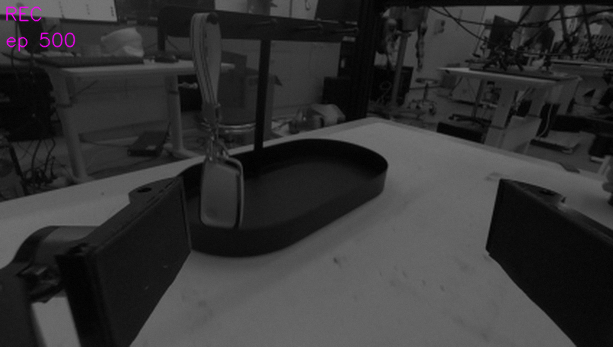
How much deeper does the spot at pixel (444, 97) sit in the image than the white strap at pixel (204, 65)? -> approximately 167.3 inches
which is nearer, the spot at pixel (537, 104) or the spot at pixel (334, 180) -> the spot at pixel (334, 180)
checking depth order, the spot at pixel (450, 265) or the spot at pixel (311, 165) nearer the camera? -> the spot at pixel (450, 265)
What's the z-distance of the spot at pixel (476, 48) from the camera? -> approximately 163.5 inches
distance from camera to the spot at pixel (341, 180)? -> approximately 16.9 inches
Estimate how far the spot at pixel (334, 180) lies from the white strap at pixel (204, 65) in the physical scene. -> approximately 9.2 inches
